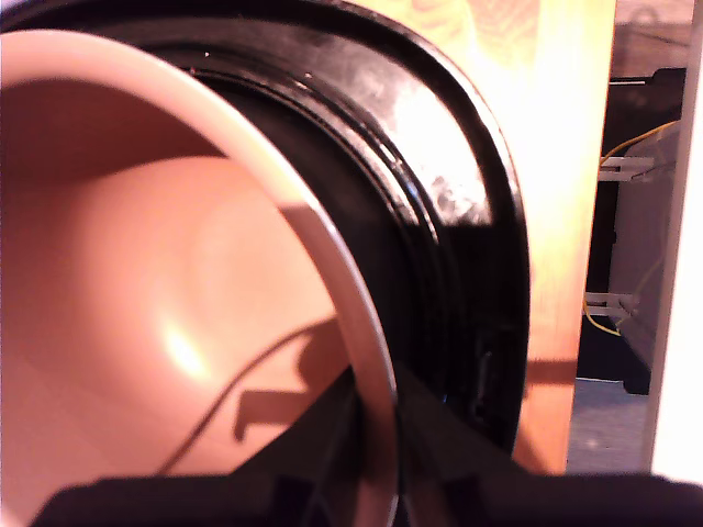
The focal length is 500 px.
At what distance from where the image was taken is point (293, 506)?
6.7 centimetres

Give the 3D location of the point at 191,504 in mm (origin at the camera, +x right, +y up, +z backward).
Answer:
(-18, -27, -56)

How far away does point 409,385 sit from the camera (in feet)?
0.372

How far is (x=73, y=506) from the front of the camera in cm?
5.6

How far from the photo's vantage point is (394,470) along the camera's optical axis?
111mm

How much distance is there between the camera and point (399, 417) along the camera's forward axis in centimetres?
10.9

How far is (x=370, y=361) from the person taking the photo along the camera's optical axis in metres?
0.105

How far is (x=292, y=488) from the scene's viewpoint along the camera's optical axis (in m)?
0.068

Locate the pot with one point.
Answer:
(154,286)

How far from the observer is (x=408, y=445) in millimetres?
100

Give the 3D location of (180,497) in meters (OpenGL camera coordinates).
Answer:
(-0.020, -0.027, -0.056)

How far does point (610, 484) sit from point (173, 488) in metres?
0.049
